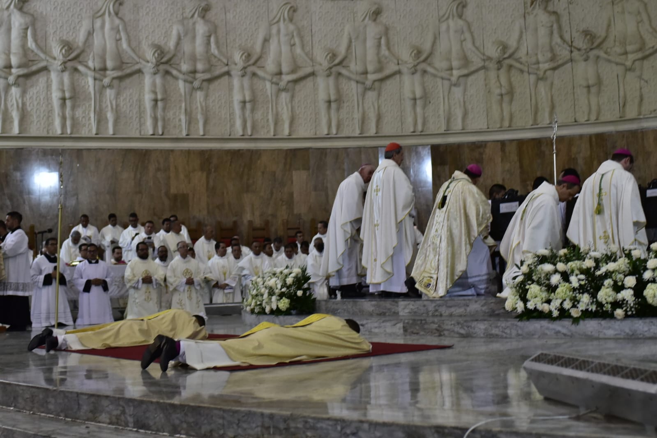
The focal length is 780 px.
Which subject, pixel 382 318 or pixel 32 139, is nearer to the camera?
pixel 382 318

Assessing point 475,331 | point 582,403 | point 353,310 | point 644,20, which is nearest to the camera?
point 582,403

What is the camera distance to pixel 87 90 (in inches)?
692

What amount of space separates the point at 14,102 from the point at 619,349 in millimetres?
14879

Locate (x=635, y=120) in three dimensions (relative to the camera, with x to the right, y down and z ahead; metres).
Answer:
(6.73, -2.16, 17.12)

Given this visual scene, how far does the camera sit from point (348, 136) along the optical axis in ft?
60.2

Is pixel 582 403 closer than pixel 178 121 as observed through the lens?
Yes

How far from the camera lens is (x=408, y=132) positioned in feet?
60.0

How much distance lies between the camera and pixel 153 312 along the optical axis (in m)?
13.1

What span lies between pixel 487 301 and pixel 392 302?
1.08 meters

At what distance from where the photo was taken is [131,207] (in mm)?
17672

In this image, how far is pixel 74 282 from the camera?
42.1 ft

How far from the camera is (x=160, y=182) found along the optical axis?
17844mm

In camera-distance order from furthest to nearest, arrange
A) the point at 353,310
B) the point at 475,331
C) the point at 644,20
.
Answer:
the point at 644,20
the point at 353,310
the point at 475,331

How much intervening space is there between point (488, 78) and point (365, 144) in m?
3.26

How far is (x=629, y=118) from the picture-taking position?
17156 mm

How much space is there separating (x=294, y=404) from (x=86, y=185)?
14.4 metres

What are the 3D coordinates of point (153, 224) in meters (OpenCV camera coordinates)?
(-3.59, 0.12, 16.02)

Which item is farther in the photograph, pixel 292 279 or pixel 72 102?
pixel 72 102

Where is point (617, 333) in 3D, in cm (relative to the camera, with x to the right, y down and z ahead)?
(254, 101, 686)

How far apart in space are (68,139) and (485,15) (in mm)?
10027

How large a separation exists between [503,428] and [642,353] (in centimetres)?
284

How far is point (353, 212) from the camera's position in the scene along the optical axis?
32.1 feet
